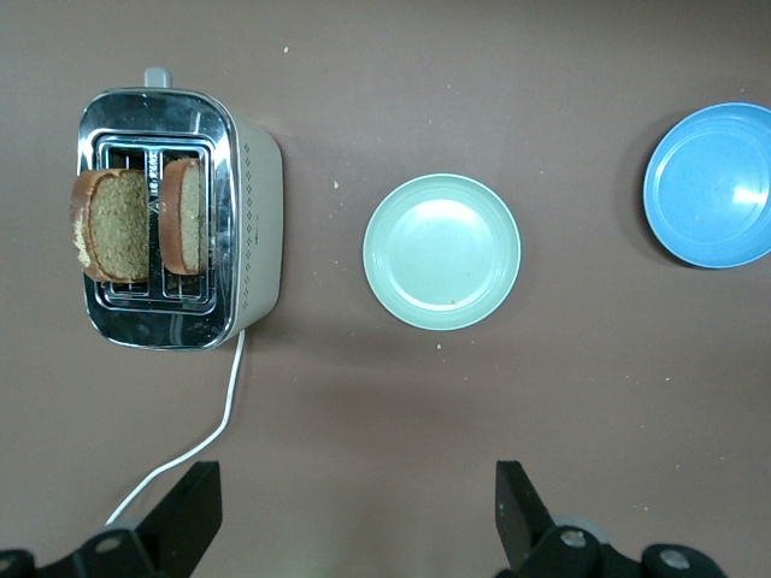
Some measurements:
### In the tool frame, what is the left/right and up/down move toward the toaster located at 146,127 (inches)? Roughly is fine.
left 8, up 8

### Where do I need to move, side to side and up and down, to be pointing at the slice located at 109,207 (inches)? Roughly is fine.
left 9, up 5

### Where along the depth axis is the toaster located at 146,127, counting from the camera (inches)? Roughly is fine. Number only.
17

